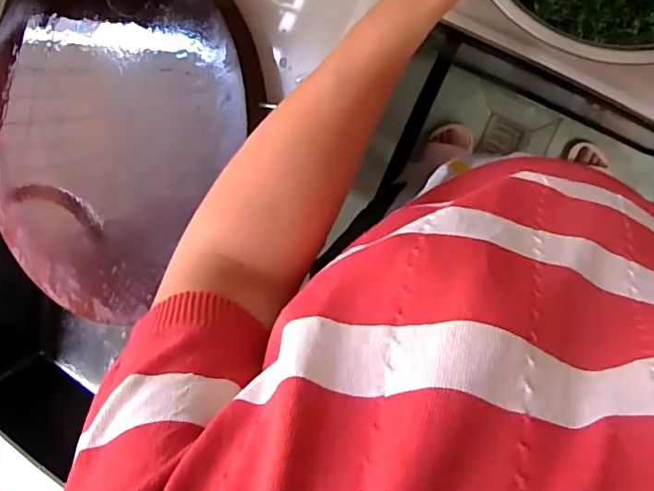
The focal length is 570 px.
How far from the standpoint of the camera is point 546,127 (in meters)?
1.154

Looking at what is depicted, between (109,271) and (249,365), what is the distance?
1.138 feet

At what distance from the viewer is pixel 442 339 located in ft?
0.642

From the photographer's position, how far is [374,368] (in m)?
0.197

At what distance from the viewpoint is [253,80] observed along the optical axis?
1.531 ft

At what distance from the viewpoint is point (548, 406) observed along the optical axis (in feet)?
0.586

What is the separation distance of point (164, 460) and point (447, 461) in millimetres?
99

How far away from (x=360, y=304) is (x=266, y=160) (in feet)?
0.409

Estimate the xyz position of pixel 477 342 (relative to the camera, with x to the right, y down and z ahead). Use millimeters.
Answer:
(51, 34, 190)

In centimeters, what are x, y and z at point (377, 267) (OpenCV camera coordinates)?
(2.1, 0.9, 23.5)

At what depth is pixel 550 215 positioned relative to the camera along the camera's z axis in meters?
0.284

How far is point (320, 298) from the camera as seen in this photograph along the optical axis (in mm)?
227

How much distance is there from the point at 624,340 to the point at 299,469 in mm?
138

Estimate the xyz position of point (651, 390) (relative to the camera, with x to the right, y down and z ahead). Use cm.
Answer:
(11.2, 5.4, 17.3)

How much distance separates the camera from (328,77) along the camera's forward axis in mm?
332

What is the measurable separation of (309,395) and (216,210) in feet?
0.520

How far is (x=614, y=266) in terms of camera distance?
0.253 m
